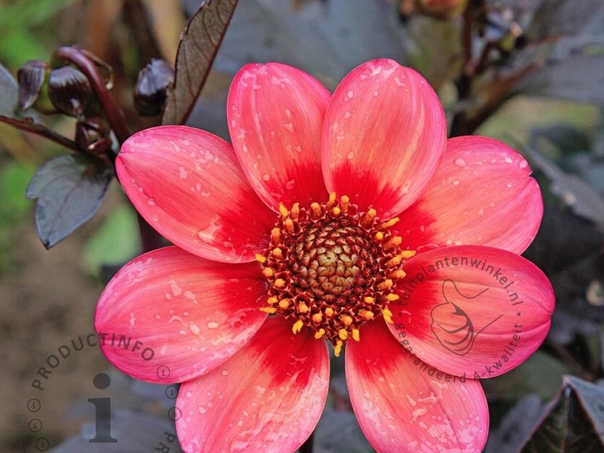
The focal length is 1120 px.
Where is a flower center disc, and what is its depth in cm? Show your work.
Position in the image: (332, 269)
Edges: (268, 288), (414, 252)
Size in the image = √((414 − 268)² + (288 − 252)²) = 150 px
Physical size ≈ 3.3 cm
Depth = focal length × physical size ÷ size in the image = 1120 × 3.3 ÷ 150 = 24.6 cm
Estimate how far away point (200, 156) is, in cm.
23.4
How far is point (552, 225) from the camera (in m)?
0.319
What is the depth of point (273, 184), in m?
0.241
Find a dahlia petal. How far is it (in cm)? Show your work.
Position in the image: (178, 314)
Edges: (97, 334), (264, 292)
Size in the image = √((264 − 97)² + (334 − 292)²) = 172 px
Physical size ≈ 3.5 cm
Depth = focal length × physical size ÷ size in the image = 1120 × 3.5 ÷ 172 = 22.8 cm
